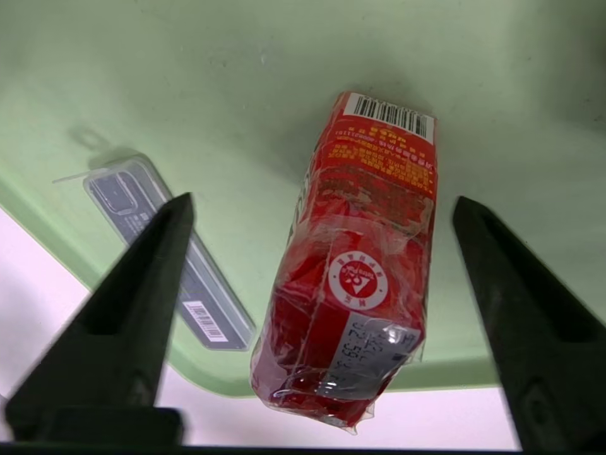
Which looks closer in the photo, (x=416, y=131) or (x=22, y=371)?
(x=416, y=131)

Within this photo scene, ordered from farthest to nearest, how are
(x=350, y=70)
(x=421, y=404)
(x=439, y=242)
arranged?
(x=421, y=404) → (x=439, y=242) → (x=350, y=70)

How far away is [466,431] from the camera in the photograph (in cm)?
24.7

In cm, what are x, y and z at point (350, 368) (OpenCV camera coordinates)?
(0.9, 2.7, 7.9)

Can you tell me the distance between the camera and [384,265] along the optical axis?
8.3 cm

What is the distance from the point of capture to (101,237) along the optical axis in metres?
0.24

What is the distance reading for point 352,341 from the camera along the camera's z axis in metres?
0.08

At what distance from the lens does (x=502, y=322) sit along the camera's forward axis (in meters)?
0.09

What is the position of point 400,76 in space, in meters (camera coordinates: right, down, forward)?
(0.032, -0.049, 0.135)

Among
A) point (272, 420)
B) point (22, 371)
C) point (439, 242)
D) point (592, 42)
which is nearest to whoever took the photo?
point (592, 42)

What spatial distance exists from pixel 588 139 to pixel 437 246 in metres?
0.06

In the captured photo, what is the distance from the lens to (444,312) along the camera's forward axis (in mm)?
192

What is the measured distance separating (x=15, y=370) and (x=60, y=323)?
18.9cm

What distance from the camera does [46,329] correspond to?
35.3 cm

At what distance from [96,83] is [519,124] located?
0.541 ft

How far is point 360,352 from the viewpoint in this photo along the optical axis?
0.08 metres

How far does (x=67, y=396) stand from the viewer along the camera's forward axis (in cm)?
6.1

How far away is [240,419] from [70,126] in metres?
0.26

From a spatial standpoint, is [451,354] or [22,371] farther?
[22,371]

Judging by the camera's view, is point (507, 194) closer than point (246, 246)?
Yes

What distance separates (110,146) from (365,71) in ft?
0.41

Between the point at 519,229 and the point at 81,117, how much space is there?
0.19 metres

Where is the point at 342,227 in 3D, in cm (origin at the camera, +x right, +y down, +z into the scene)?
(0.8, 0.0, 8.5)
